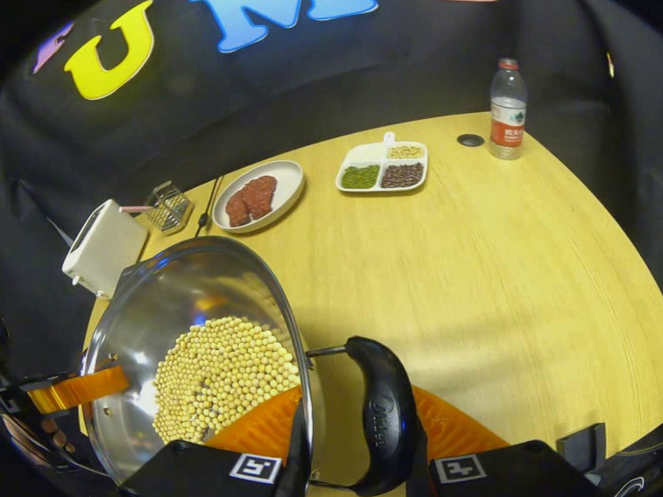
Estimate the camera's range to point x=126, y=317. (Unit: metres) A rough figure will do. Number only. 0.22
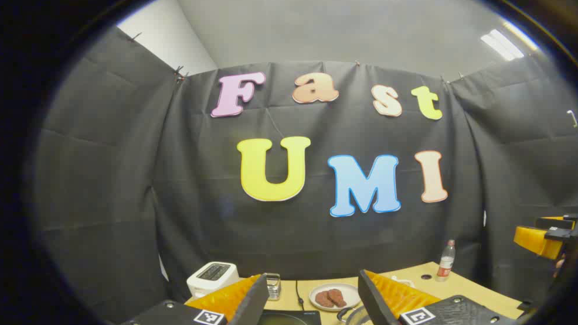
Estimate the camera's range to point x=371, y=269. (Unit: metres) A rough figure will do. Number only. 0.74
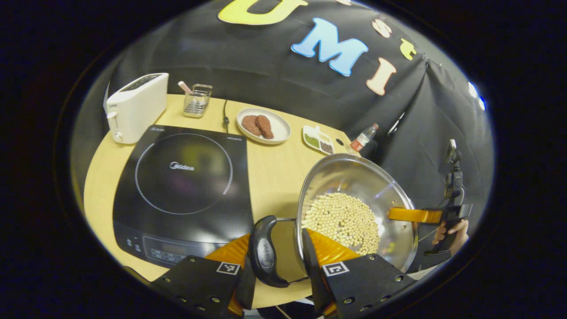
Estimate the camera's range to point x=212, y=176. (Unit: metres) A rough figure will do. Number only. 0.25
